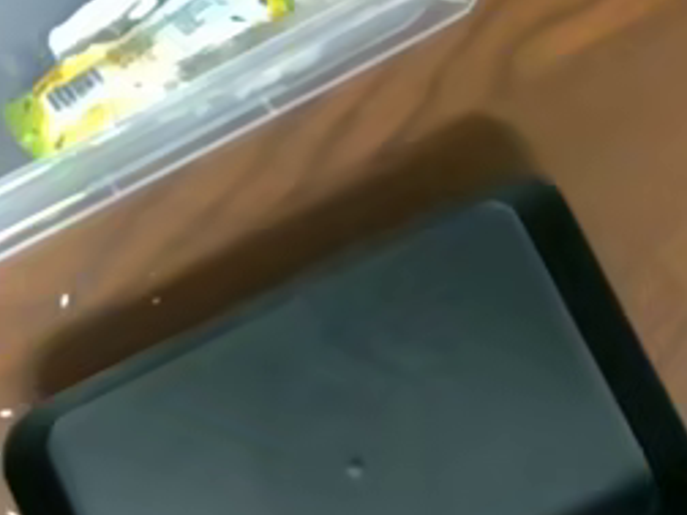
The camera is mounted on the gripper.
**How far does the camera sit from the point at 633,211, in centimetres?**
44.1 cm

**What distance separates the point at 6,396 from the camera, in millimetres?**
405 mm

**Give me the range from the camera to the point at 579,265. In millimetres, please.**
413 mm

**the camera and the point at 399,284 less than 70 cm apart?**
yes

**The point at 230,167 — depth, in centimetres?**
42.1 cm

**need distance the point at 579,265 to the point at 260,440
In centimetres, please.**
16.7 cm

